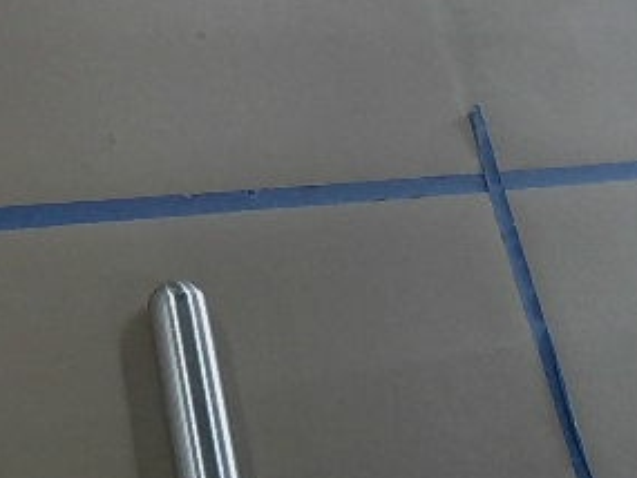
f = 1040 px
How far does the camera sit from pixel (121,148)?
a: 53.0 inches
b: 17.1 inches
c: 93.4 inches
d: 30.1 inches
-> b
Tell me how far into the scene pixel (135,474) sits, measured from the camera.
a: 28.7 inches
b: 15.5 inches
-> b
What's the camera's distance to pixel (559,316)?
a: 12.6 inches
b: 7.8 inches
c: 4.8 inches
d: 20.5 inches
-> d
How far from the camera would you say pixel (419,112) is?
a: 57.0 inches
b: 28.7 inches
c: 20.4 inches
d: 40.5 inches
-> c
How far off is pixel (121,148) from pixel (135,474)?
a: 2.6 inches
b: 5.3 inches
c: 0.6 inches
d: 1.2 inches
-> b
What's the camera depth reading for pixel (407,456)?
a: 31.7 inches
b: 17.9 inches
c: 56.3 inches
-> b
I need to know if pixel (539,246) is closer than 15 inches to the camera.
a: No
b: Yes
-> a
